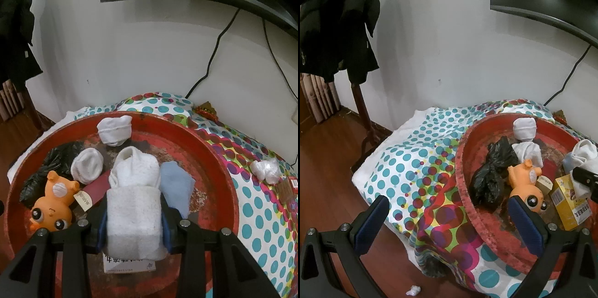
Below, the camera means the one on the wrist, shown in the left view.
The light blue cloth at (176, 186) is at a depth of 6 inches.
The depth of the orange toy animal at (52, 204) is 5 inches.
From the camera's viewpoint, the closer of the round red tray at (222, 165) and the point at (150, 251) is the point at (150, 251).
Along the camera's viewing axis, the rolled white sock at (135, 190) is 4 inches out.
